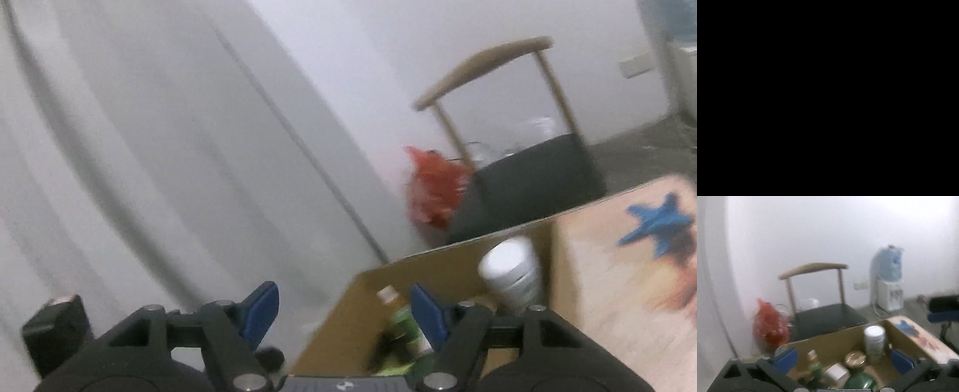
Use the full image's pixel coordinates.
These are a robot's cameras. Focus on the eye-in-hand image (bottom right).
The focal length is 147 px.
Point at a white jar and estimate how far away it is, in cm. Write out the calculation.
Position in the image: (874, 343)
Endpoints: (864, 344), (885, 343)
Size in pixels = sqrt((885 - 864)^2 + (344 - 343)^2) = 21 px
Real size: about 6.1 cm
Depth = focal length * real size / size in pixels = 147 * 6.1 / 21 = 42.7 cm
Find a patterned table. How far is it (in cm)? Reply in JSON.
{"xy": [947, 352], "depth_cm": 41.3}
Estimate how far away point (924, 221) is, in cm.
161.8
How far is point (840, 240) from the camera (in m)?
1.54
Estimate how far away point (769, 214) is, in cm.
118.0
